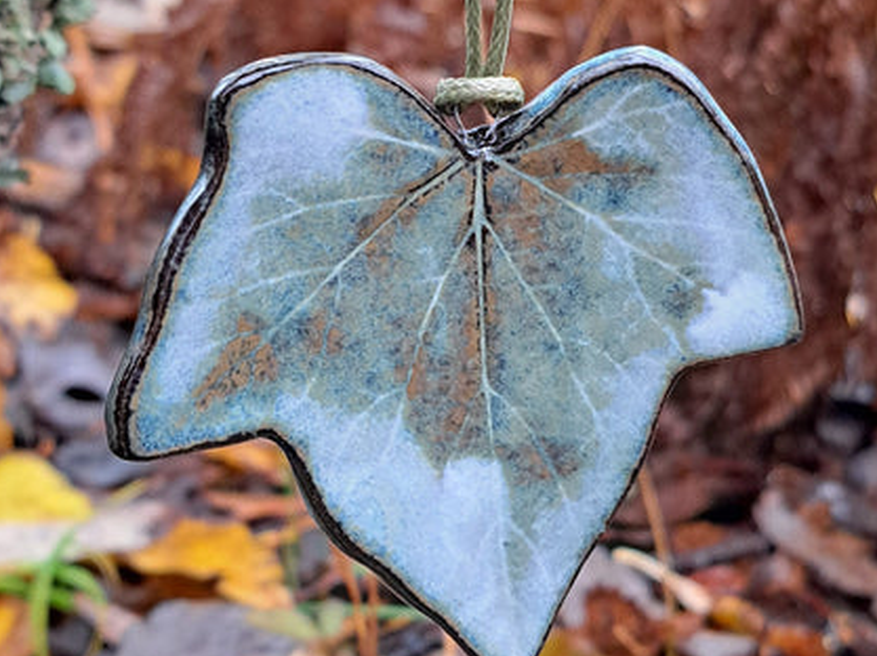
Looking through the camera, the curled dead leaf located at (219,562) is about 19.0 in away.
